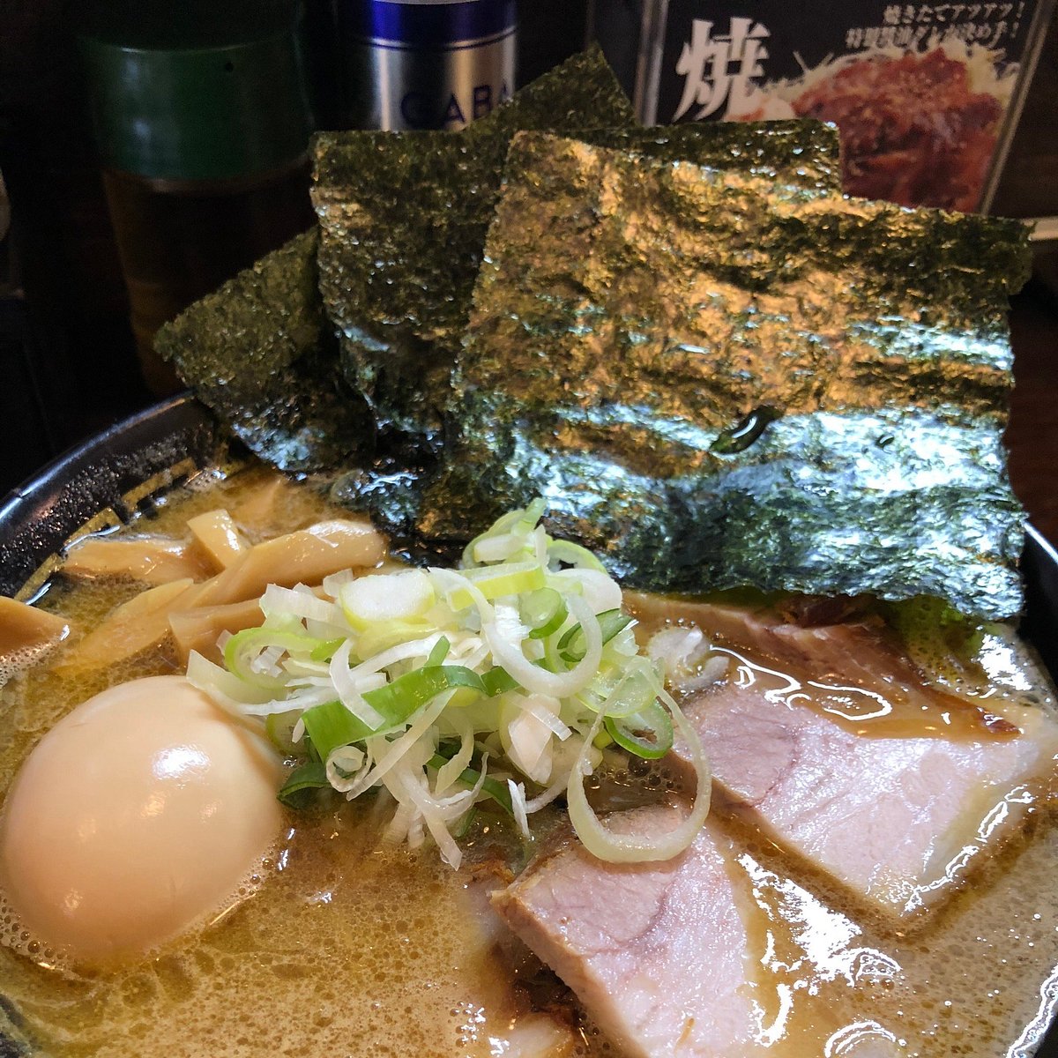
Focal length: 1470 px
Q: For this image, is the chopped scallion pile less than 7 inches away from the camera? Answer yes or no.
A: No.
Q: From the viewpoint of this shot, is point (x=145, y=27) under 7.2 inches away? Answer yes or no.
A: No.
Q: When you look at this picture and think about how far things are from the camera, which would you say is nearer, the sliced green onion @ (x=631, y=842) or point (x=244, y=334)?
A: The sliced green onion @ (x=631, y=842).
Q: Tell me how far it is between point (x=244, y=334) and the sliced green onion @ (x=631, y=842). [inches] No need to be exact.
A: 6 inches.
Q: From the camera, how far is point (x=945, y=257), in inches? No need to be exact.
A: 13 inches.
